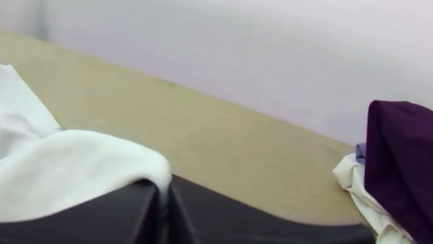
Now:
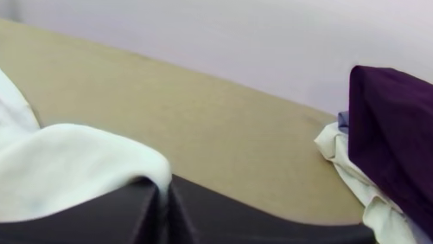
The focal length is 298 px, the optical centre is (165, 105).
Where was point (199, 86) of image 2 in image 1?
[223, 114]
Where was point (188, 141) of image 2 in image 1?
[212, 168]
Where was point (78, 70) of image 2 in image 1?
[106, 94]
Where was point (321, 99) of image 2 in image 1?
[340, 130]
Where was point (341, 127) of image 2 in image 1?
[359, 158]
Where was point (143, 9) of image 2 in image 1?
[170, 36]
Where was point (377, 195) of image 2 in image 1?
[390, 223]
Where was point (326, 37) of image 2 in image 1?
[346, 69]
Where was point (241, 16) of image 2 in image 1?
[266, 47]
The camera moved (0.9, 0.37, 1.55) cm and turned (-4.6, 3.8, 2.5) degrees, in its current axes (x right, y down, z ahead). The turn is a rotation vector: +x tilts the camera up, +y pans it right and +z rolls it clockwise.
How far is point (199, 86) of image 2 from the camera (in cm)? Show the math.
Same point in image 1: (223, 114)
Lens distortion: small
With the camera's turn undone = (223, 114) rotated by (4.6, -3.8, -2.5) degrees = (203, 88)
Shift in x = 203 - 199 = 4 px, too small to triangulate
Estimated depth ≈ 44.8 cm
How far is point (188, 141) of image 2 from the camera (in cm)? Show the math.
Same point in image 1: (212, 168)
Lens distortion: small
With the camera's turn undone = (212, 168) rotated by (4.6, -3.8, -2.5) degrees = (194, 141)
Shift in x = 194 - 188 = 6 px, too small to triangulate
Estimated depth ≈ 33.9 cm
